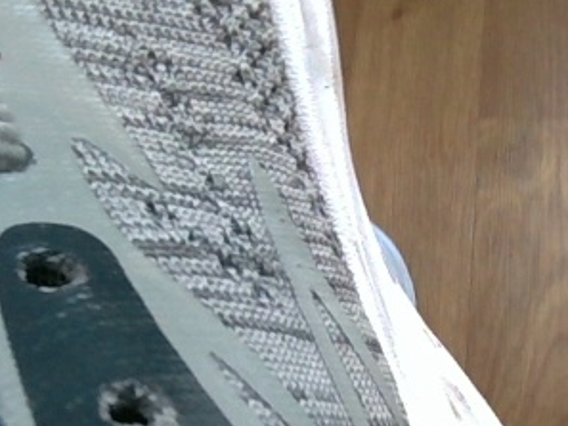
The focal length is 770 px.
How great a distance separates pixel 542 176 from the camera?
0.559m

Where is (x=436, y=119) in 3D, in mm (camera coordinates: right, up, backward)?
(120, 72, -606)

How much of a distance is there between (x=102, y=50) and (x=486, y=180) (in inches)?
20.23

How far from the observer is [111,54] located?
0.085 meters

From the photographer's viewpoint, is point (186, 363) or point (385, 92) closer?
point (186, 363)

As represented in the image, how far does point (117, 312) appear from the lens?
0.064m

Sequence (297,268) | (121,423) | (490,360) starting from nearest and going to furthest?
(121,423)
(297,268)
(490,360)

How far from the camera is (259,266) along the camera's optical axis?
0.257 feet

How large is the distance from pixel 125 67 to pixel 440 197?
1.657 ft

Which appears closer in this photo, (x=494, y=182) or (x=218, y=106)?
(x=218, y=106)

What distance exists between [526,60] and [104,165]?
58.8cm

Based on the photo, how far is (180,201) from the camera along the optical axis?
0.252 ft

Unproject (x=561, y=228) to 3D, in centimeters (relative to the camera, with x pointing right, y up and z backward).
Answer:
(19.7, -1.1, -53.5)

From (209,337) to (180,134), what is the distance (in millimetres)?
25

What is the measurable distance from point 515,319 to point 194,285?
47.5 centimetres

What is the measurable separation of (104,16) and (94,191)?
0.025 m

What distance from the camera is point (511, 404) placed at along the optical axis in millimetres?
483

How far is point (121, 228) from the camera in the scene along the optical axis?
70 mm

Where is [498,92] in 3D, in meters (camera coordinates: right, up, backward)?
(0.168, 0.093, -0.603)

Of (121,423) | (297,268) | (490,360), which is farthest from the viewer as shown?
(490,360)

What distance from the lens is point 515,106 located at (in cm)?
59.3

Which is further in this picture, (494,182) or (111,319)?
(494,182)

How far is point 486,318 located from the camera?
517 mm
